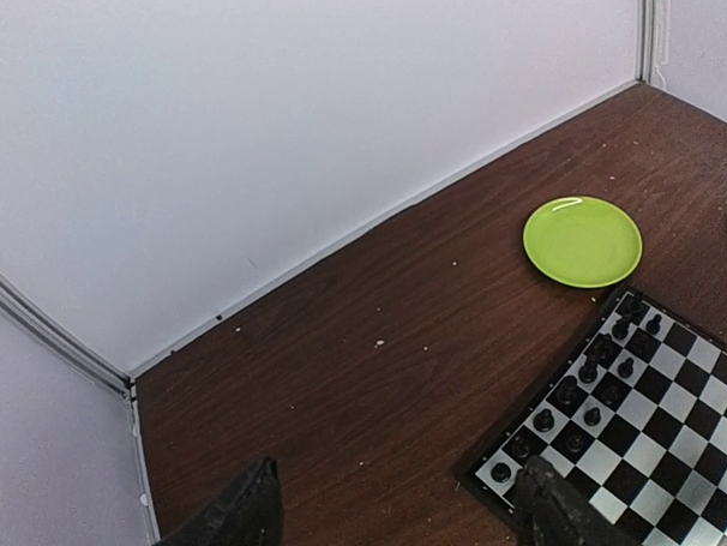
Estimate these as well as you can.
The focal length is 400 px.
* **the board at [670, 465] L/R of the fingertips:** right
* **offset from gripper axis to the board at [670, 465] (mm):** 243 right, 184 down
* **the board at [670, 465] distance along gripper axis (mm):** 118
